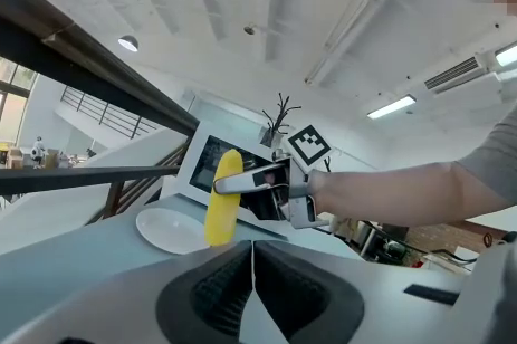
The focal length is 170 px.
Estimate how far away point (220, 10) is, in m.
2.96
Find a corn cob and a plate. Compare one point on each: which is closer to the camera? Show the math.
Corn cob: pixel (221, 201), depth ≈ 25.3 cm
Plate: pixel (170, 231), depth ≈ 28.6 cm
Compare the depths: 25.3 < 28.6
Closer: corn cob
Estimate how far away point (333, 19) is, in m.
2.11
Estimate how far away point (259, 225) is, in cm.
49.7
